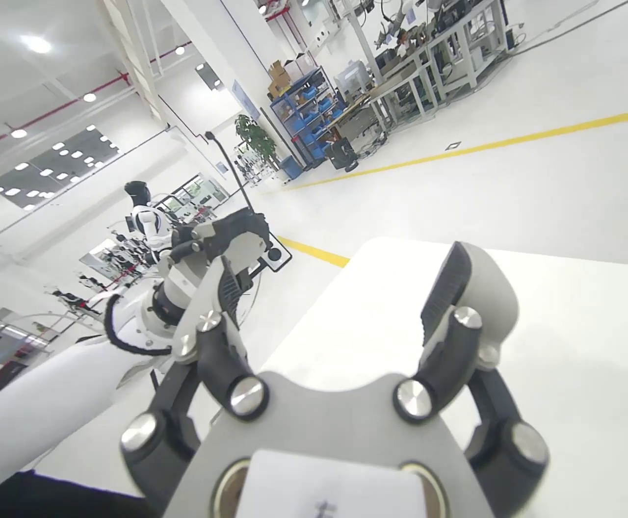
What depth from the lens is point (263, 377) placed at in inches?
2.49

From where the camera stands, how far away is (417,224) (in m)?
1.667

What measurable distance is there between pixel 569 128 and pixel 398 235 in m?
1.321

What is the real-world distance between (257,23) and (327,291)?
5792mm

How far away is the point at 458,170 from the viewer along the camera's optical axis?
186.0cm

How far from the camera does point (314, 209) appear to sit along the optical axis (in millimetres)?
3172

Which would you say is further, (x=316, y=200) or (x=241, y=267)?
(x=316, y=200)

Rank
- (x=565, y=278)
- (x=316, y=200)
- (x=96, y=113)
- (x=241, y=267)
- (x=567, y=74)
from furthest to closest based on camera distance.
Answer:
(x=96, y=113) > (x=316, y=200) > (x=567, y=74) > (x=565, y=278) > (x=241, y=267)

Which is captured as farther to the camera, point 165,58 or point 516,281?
point 165,58

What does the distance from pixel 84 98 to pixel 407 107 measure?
700.4 centimetres

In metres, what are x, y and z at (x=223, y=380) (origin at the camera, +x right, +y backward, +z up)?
(-0.032, -0.064, -0.041)

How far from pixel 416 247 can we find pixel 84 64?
7.526 m

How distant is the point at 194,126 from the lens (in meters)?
5.877

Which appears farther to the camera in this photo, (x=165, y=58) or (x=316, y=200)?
(x=165, y=58)

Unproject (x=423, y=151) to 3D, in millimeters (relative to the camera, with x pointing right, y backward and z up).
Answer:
(1056, -2546, 1056)

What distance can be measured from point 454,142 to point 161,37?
6625 millimetres

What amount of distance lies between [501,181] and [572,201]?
443 millimetres

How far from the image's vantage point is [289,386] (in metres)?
0.061

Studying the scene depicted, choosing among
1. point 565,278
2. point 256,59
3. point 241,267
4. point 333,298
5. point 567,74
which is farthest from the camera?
point 256,59

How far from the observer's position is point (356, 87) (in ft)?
12.505

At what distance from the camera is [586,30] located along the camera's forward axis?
2.395 m

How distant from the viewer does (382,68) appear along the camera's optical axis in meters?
3.696

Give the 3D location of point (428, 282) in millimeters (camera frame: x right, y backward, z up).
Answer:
(180, -410, -76)
